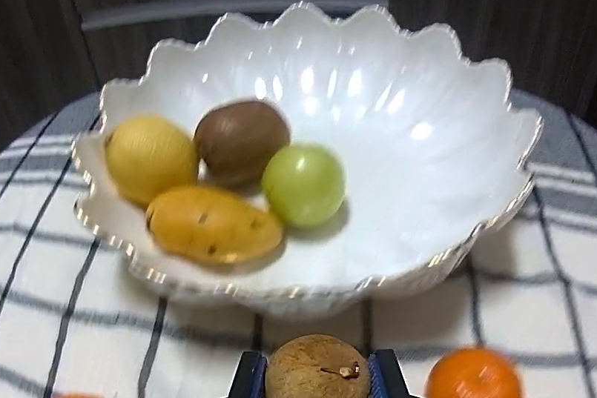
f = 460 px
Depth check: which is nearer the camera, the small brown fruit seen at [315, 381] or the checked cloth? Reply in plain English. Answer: The small brown fruit is nearer.
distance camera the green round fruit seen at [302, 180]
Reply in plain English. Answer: It's 25.0 centimeters away.
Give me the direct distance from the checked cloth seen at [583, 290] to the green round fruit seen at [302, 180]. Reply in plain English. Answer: It comes to 18.4 centimeters.
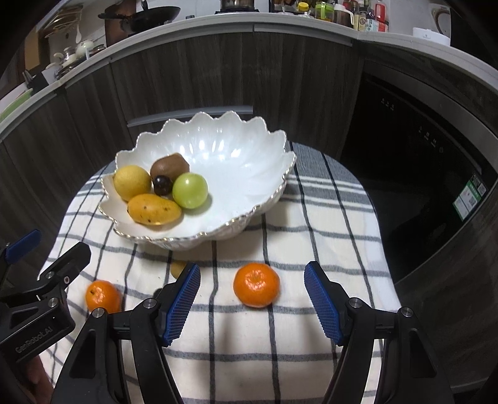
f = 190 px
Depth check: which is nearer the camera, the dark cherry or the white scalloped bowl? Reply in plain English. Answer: The dark cherry is nearer.
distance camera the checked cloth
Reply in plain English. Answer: It's 15.4 centimeters away.
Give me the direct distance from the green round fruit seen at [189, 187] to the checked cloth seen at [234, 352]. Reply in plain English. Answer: It comes to 19.9 centimeters.
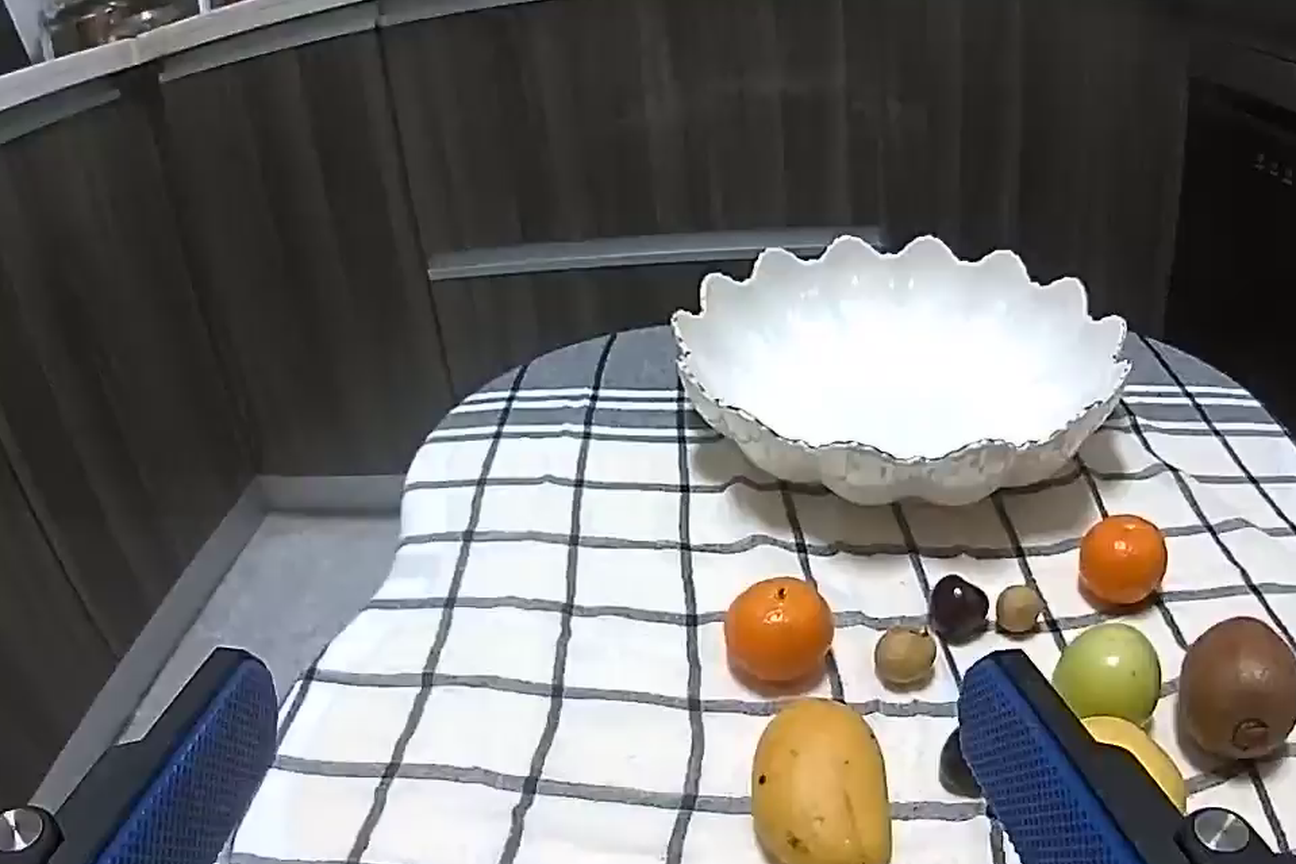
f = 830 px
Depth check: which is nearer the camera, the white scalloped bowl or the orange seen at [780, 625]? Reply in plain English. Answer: The orange is nearer.
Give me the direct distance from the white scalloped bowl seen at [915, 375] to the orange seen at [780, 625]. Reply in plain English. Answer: It comes to 28.8 centimeters.
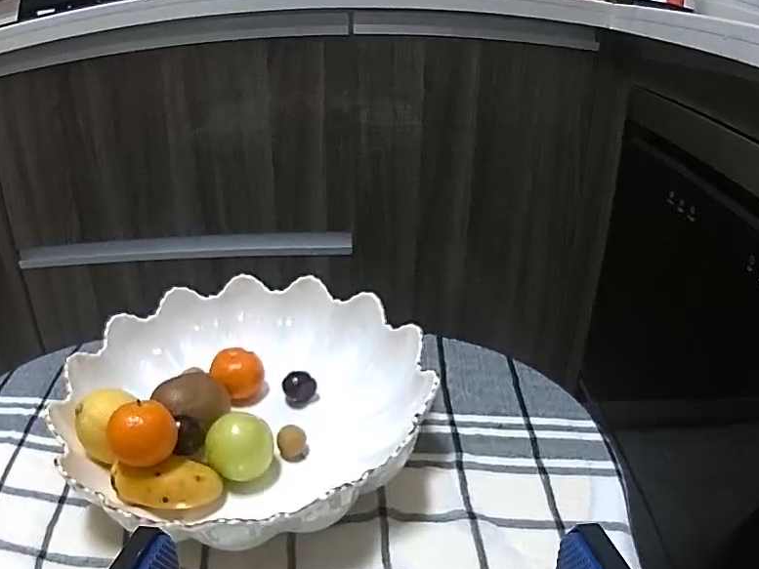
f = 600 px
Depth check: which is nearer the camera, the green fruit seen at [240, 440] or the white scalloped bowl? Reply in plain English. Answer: The green fruit is nearer.
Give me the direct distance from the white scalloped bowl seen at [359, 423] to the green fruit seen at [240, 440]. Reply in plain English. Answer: It comes to 10.7 centimeters.
